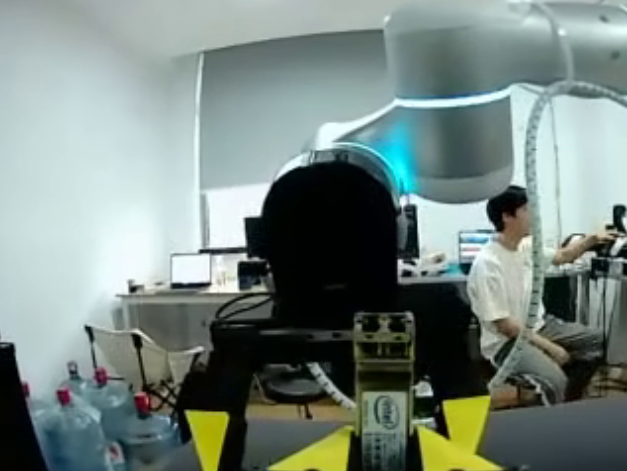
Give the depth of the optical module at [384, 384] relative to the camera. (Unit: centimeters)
9.6 centimeters
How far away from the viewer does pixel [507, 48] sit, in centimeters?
27.3 centimeters
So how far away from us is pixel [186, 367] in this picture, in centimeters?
204.4 centimeters
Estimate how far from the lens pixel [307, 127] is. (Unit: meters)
2.968 meters
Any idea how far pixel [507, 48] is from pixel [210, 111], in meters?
3.168 meters
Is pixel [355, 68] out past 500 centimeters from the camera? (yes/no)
no
